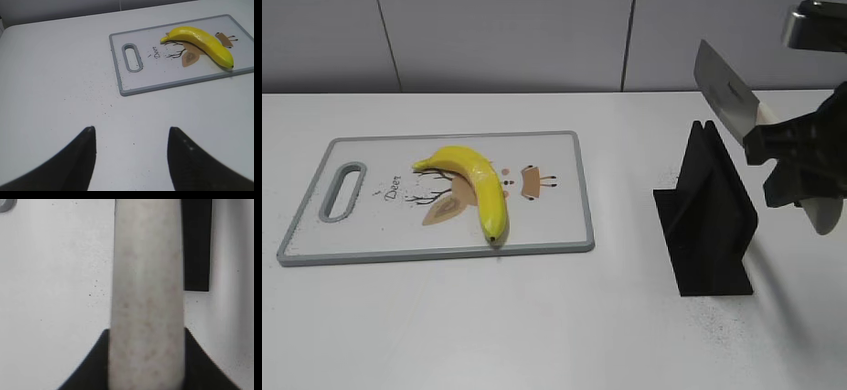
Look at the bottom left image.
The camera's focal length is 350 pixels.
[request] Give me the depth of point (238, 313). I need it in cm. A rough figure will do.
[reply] The depth is 27cm.
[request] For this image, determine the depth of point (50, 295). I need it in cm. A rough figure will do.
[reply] 30cm from the camera.
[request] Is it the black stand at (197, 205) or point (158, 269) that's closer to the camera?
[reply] Point (158, 269) is the nearer one.
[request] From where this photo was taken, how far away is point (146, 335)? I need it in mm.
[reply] Looks like 85mm.
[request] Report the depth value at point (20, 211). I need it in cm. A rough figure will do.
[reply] Close to 30cm.
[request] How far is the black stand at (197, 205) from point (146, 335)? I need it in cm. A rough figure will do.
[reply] The distance is about 21cm.
